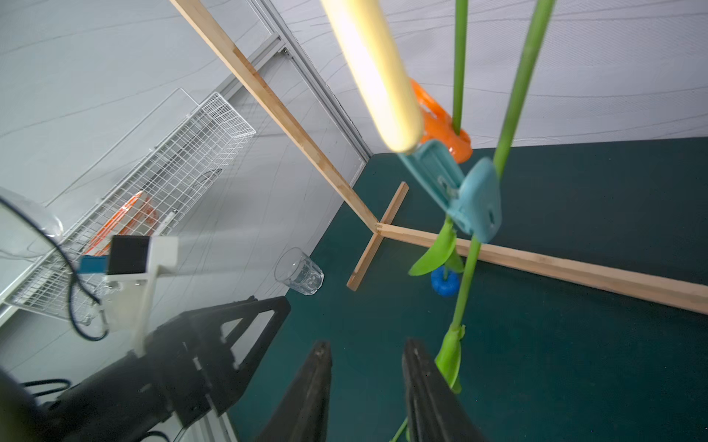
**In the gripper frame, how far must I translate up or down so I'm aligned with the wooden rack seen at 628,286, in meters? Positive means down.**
0.11

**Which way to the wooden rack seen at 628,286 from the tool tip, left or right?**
right

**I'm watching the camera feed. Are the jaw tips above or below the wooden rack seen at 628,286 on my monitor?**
below

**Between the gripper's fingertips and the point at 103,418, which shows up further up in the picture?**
the gripper's fingertips

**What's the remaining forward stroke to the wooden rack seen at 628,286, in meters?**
0.16

